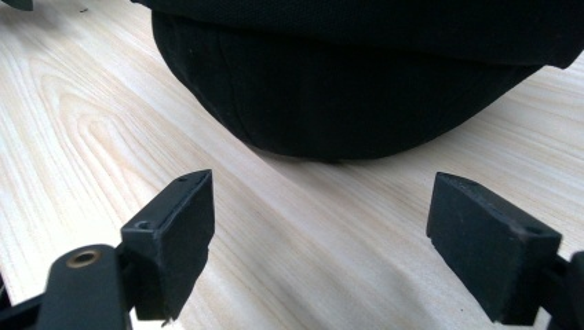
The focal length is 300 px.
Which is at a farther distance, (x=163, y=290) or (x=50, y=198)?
(x=50, y=198)

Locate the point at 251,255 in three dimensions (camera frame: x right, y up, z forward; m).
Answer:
(-0.017, -0.039, 0.129)

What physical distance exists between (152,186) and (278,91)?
9.3cm

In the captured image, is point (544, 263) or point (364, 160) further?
point (364, 160)

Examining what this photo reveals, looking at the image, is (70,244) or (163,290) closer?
(163,290)

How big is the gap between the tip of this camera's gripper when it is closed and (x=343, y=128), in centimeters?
2.6

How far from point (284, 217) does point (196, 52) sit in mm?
79

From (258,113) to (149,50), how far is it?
0.186 metres

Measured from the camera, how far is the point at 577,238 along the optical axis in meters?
0.120

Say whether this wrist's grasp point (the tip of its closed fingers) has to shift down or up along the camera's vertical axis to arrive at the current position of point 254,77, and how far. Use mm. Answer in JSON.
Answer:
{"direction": "up", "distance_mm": 38}

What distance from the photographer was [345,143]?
0.424 feet

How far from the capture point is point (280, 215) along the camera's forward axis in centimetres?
14.0

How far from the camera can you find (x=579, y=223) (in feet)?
0.404

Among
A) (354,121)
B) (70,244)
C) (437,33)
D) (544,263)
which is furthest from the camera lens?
(70,244)

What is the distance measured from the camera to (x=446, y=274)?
0.116 meters

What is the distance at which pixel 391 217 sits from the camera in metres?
0.133

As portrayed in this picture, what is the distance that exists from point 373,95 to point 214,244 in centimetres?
9.3

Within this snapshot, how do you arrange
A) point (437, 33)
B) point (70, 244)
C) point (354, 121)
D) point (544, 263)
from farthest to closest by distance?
1. point (70, 244)
2. point (354, 121)
3. point (437, 33)
4. point (544, 263)

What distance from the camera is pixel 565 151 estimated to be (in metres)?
0.145

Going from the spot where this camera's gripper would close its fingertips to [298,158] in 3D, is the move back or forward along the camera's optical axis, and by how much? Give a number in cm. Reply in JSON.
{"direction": "forward", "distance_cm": 4.7}

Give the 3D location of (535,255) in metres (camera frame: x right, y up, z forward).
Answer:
(0.050, -0.019, 0.061)

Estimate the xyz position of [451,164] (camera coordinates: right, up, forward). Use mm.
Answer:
(79, 0, 148)

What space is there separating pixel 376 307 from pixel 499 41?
0.324 feet

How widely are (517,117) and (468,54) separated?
0.315ft

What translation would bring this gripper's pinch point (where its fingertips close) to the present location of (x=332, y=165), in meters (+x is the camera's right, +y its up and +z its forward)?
(0.012, 0.006, 0.042)

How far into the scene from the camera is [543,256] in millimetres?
61

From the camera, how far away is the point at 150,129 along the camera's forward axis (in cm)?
18.8
